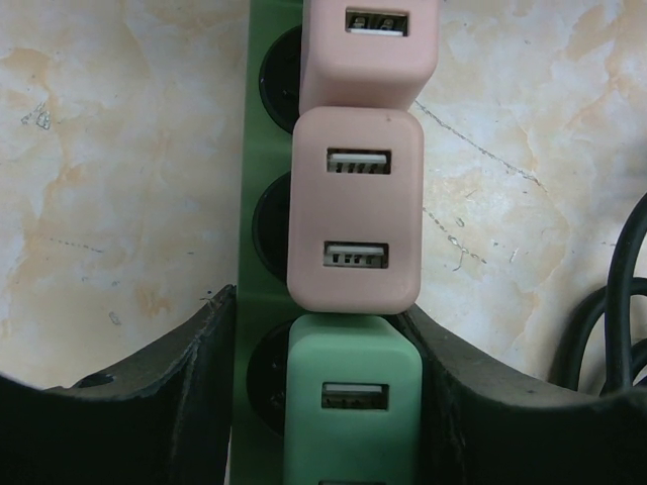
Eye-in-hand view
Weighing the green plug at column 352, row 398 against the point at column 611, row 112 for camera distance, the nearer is the green plug at column 352, row 398.
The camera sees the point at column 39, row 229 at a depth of 16.5 centimeters.
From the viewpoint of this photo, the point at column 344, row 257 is 8.5 centimeters away.
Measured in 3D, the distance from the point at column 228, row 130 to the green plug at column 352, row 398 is 12.6 centimeters.
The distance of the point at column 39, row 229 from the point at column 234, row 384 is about 10.6 centimeters.
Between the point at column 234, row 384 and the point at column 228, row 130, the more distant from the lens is the point at column 228, row 130.
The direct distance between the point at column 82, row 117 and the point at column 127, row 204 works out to 4.2 centimeters.
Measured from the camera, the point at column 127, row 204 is 16.8 centimeters away.
